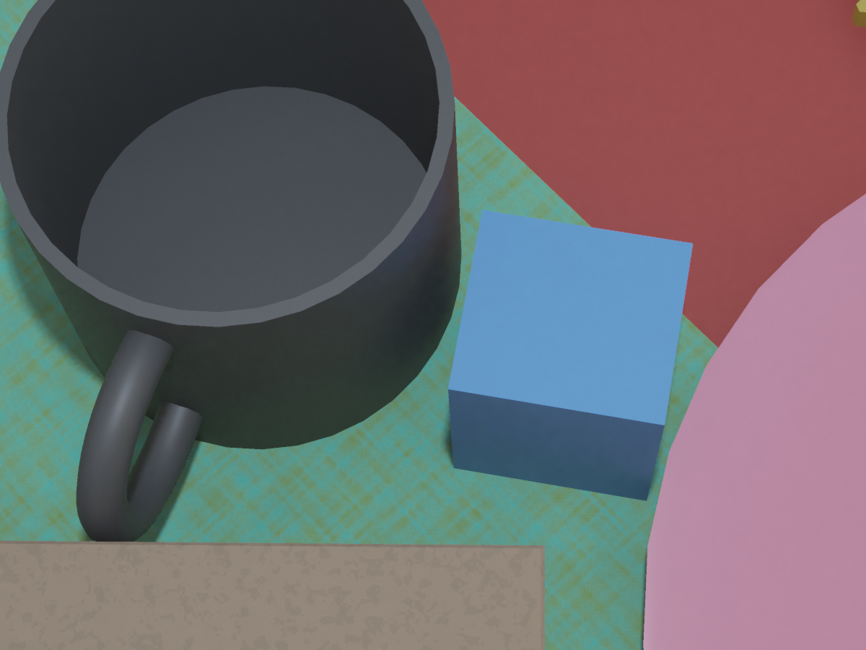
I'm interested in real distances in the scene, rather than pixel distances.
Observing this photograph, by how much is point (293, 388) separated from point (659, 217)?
0.344 feet

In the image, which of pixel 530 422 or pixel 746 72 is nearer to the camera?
pixel 530 422

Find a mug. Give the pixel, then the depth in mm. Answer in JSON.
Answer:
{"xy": [232, 216], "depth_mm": 496}

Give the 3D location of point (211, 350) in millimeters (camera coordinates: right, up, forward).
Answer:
(-43, -5, 419)

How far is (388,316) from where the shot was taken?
43.7 centimetres

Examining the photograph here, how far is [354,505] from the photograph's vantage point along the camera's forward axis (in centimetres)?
47.5

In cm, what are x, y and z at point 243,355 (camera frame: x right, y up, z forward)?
(-3.7, -0.6, 42.2)

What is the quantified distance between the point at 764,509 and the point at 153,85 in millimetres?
166

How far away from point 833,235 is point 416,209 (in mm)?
111

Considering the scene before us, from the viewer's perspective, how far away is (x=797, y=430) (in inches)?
18.32

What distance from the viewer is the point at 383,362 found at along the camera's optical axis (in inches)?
18.00

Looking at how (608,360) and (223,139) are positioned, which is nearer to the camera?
(608,360)

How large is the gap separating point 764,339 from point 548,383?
0.217 feet

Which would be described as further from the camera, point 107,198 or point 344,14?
point 107,198

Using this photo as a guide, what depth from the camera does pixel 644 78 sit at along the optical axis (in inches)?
20.15

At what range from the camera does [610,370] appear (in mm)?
426

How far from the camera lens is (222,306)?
0.488m

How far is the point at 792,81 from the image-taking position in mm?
510
